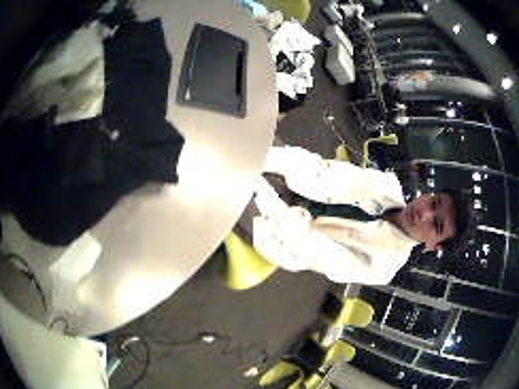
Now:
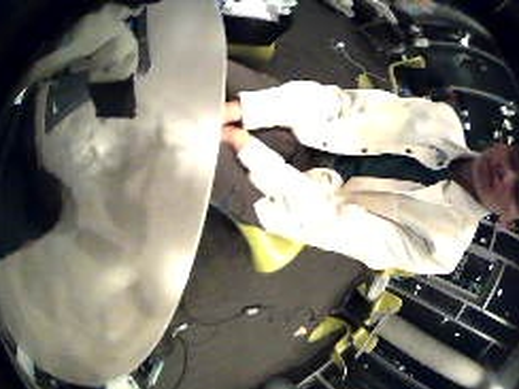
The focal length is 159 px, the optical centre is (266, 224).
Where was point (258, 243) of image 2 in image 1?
[238, 260]
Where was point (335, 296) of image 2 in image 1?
[288, 341]
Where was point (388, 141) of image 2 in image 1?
[345, 195]
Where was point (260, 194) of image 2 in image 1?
[258, 213]
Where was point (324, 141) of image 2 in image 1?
[304, 190]
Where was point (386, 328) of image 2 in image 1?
[338, 376]
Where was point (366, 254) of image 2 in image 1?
[325, 268]
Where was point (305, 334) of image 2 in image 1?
[256, 376]
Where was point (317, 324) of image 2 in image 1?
[269, 367]
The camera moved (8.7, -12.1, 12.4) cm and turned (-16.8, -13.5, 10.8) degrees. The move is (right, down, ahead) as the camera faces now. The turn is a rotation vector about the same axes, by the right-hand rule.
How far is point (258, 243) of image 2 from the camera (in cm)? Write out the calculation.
Match in image 1: (238, 260)
Lens distortion: small
With the camera's turn undone = (238, 260) rotated by (16.8, 13.5, -10.8) degrees = (279, 214)
Parallax in y = 214 - 243 = -29 px
Pixels from centre = 214 - 224 = -10 px
Depth = (focal length * move down - pixels from centre * move ahead) / parallax = (159 * (-12.1) - (-10) * 12.4) / (-29) = (-1923.9 - (-124)) / (-29) = -1799.9 / (-29) = 62.1 cm
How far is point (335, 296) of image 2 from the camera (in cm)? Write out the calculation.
Match in image 1: (288, 341)
Lens distortion: too large to triangulate
Depth by eye ~ 203.9 cm
